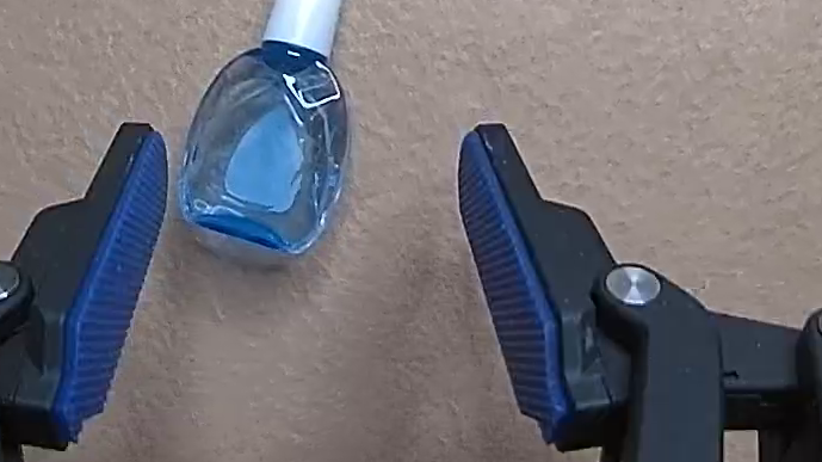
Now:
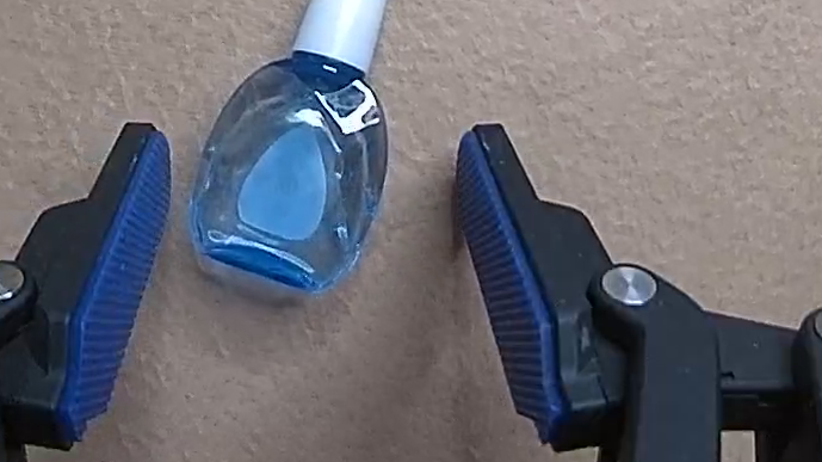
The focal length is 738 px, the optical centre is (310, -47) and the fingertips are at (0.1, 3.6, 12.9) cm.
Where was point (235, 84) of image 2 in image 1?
[215, 74]
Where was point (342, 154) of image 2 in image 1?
[306, 128]
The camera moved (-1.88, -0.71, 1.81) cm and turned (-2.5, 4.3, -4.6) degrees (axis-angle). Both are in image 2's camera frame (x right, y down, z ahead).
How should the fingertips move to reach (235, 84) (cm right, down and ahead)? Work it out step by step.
Same point in image 1: (215, 74)
Lens distortion: small
With the camera's turn undone = (215, 74) rotated by (2.5, -4.3, 4.6) degrees = (151, 32)
Disparity in x = 151 - 235 = -84 px
Pixels from centre = 151 - 310 = -159 px
Depth = (focal length × move right - pixels from centre × move ahead) / disparity = (738 × (-1.88) - (-159) × 1.81) / (-84) = (-1387.44 - (-287.79)) / (-84) = -1099.65 / (-84) = 13.1 cm
Right of the camera = (x - centre x) × depth / focal length = (235 - 310) × 13.1 / 738 = -1.3 cm
Down from the camera = (y - centre y) × depth / focal length = (84 - (-47)) × 13.1 / 738 = 2.3 cm
Offset = (right, down, depth) - fingertips = (-1.3, 2.3, 13.1) - (0.1, 3.6, 12.9) = (-1.4, -1.3, 0.2) cm
Would the fingertips close on that exact spot? maybe
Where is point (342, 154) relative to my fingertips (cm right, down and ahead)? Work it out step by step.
Same point in image 1: (306, 128)
Lens distortion: small
With the camera's turn undone = (306, 128) rotated by (2.5, -4.3, 4.6) degrees = (238, 92)
Disparity in x = 238 - 342 = -104 px
Pixels from centre = 238 - 310 = -72 px
Depth = (focal length × move right - pixels from centre × move ahead) / disparity = (738 × (-1.88) - (-72) × 1.81) / (-104) = (-1387.44 - (-130.32)) / (-104) = -1257.12 / (-104) = 12.1 cm
Right of the camera = (x - centre x) × depth / focal length = (342 - 310) × 12.1 / 738 = 0.5 cm
Down from the camera = (y - centre y) × depth / focal length = (154 - (-47)) × 12.1 / 738 = 3.3 cm
Offset = (right, down, depth) - fingertips = (0.5, 3.3, 12.1) - (0.1, 3.6, 12.9) = (0.4, -0.3, -0.8) cm
Would the fingertips close on that exact spot? yes
